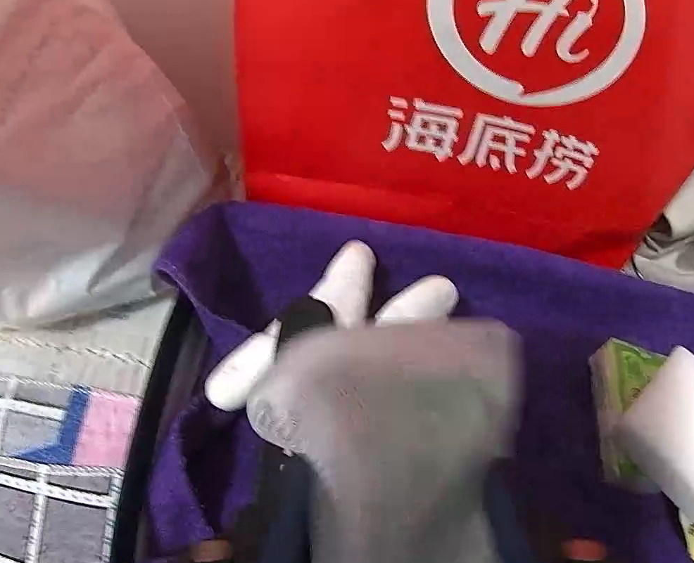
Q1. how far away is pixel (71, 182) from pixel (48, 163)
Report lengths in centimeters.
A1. 1.5 centimeters

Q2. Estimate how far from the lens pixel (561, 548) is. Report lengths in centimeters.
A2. 6.6 centimeters

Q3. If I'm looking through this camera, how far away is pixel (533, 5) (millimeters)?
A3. 125 millimeters

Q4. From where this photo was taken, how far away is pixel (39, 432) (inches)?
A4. 6.3 inches

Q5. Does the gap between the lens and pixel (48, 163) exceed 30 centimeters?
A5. nope

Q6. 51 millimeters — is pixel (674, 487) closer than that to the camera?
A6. nope

